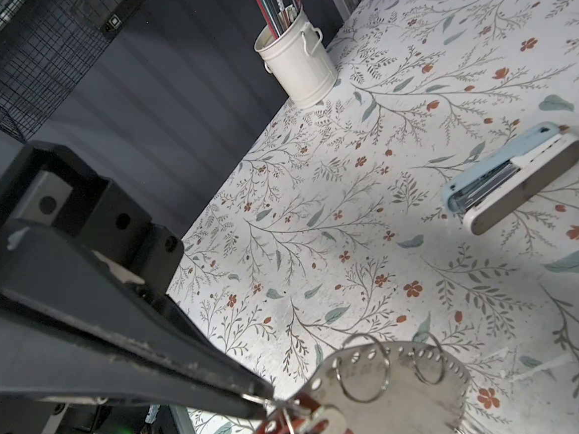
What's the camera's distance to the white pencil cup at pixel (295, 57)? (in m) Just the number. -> 0.529
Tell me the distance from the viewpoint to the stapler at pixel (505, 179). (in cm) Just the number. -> 28.3
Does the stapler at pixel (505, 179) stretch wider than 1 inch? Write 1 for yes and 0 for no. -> 1
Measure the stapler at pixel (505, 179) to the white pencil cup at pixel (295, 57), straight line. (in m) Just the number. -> 0.386
